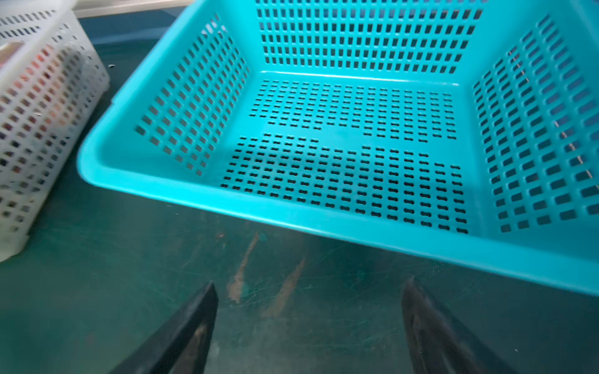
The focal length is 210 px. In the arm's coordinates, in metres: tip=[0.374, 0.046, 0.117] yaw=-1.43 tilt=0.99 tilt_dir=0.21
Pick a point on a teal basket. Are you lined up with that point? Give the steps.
Teal basket: pixel (394, 125)
Spot straight below the gripper: (310, 299)
Gap right in the picture ~ 0.104 m
Gap up in the picture ~ 0.167 m
Picture right, in the arm's axes = (cos(yaw), sin(yaw)) = (cos(-1.43), sin(-1.43)) = (0.140, -0.990)
Picture up, in the arm's axes = (-sin(yaw), cos(yaw)) = (0.990, 0.140)
Move = gap right * picture right + gap up * picture up = 0.104 * (0.140, -0.990) + 0.167 * (0.990, 0.140) = (0.180, -0.080) m
Target = tip + move = (0.374, 0.046) + (0.180, -0.080) = (0.554, -0.034) m
Length of the move = sqrt(0.180**2 + (-0.080)**2) = 0.197 m
Lined up (within 0.02 m)? 0.197 >= 0.02, so no
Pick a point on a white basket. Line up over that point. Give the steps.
White basket: pixel (55, 75)
Spot straight below the gripper: (310, 299)
Gap right in the picture ~ -0.305 m
Gap up in the picture ~ 0.228 m
Picture right, in the arm's axes = (cos(yaw), sin(yaw)) = (cos(-1.43), sin(-1.43)) = (0.140, -0.990)
Picture up, in the arm's axes = (-sin(yaw), cos(yaw)) = (0.990, 0.140)
Move = gap right * picture right + gap up * picture up = -0.305 * (0.140, -0.990) + 0.228 * (0.990, 0.140) = (0.183, 0.334) m
Target = tip + move = (0.374, 0.046) + (0.183, 0.334) = (0.557, 0.380) m
Length of the move = sqrt(0.183**2 + 0.334**2) = 0.381 m
Lined up before moving (within 0.02 m)? 0.381 >= 0.02, so no
